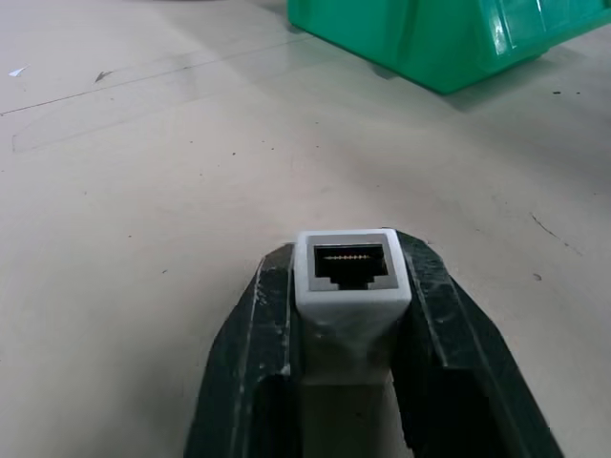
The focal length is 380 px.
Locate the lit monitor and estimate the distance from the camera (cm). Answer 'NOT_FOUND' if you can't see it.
NOT_FOUND
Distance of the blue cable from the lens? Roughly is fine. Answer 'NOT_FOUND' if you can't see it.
NOT_FOUND
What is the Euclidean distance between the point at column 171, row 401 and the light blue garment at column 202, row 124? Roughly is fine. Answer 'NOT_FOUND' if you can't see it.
NOT_FOUND
